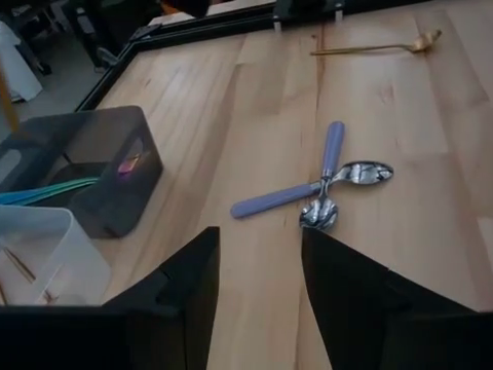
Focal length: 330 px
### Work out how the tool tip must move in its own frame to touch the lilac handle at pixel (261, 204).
Right: 1.6 centimeters, down: 7.5 centimeters and forward: 21.6 centimeters.

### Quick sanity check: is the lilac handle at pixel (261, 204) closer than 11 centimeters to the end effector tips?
Nope.

